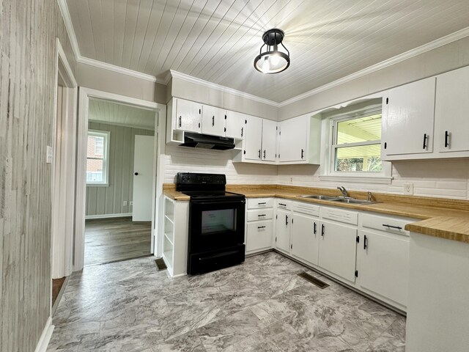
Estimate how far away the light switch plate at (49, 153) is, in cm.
143.5
